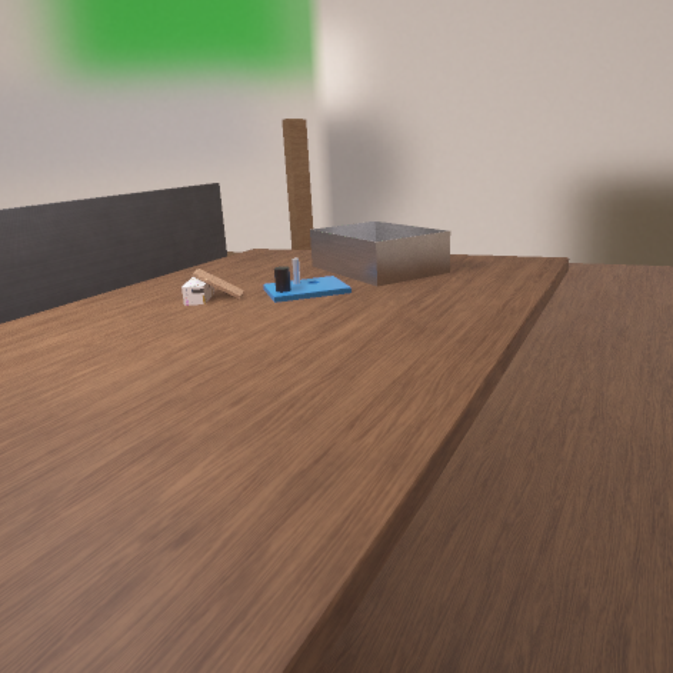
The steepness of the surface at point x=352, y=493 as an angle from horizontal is 0°.
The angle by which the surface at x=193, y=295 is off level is 89°.
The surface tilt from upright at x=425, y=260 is 0°.
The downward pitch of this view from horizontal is 18°.
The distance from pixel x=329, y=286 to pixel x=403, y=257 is 0.155 meters.
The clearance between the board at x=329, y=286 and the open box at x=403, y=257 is 0.038 meters.
